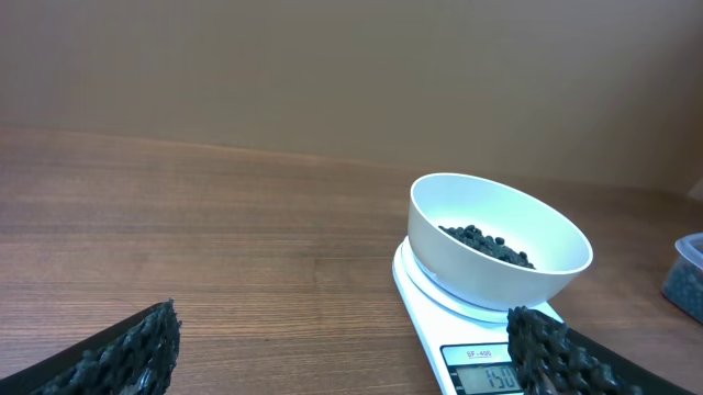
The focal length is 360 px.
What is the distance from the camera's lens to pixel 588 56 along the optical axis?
62.8cm

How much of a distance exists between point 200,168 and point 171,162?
41 mm

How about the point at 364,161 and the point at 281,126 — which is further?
the point at 364,161

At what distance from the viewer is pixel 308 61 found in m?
0.543

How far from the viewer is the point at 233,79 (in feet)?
1.752

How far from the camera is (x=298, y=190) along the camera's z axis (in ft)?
1.652

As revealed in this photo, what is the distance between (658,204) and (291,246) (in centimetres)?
83.0

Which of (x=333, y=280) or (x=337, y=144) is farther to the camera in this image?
(x=337, y=144)

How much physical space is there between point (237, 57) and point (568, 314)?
541mm

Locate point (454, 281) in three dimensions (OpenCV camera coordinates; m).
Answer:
(0.083, 0.068, 0.293)

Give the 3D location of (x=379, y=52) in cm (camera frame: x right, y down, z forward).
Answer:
(4.1, -22.9, 55.5)

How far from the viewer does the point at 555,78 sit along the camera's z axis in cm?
63.8

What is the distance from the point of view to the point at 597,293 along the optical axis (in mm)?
432

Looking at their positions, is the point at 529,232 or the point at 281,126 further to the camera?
the point at 281,126

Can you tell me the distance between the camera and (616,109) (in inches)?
27.56

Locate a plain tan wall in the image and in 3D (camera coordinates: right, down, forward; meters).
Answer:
(328, 66), at (-0.038, -0.205, 0.551)

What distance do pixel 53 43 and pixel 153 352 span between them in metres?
0.571

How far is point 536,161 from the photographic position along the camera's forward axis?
2.388ft
